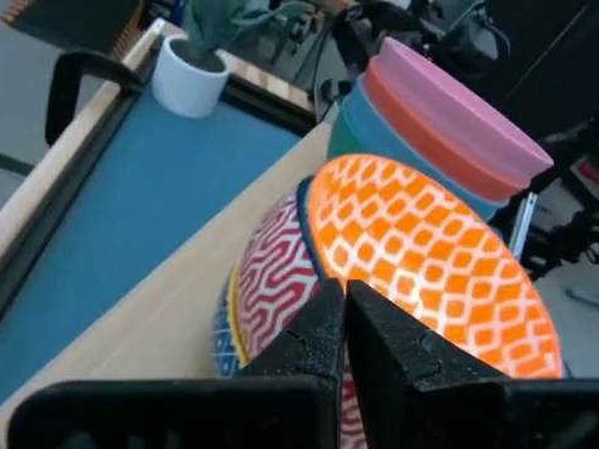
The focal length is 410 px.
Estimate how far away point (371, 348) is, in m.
0.078
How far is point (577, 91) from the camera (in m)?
0.504
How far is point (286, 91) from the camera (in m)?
0.780
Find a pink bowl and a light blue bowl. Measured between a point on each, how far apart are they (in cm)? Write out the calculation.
Pink bowl: pixel (457, 111), depth ≈ 24.3 cm
Light blue bowl: pixel (362, 130), depth ≈ 28.7 cm
Gap in the image plane ≈ 5.1 cm
Depth gap = 28.7 - 24.3 = 4.4 cm
Straight-line distance = √(gap in the image plane² + depth gap²) = √(5.1² + 4.4²) = 6.7 cm
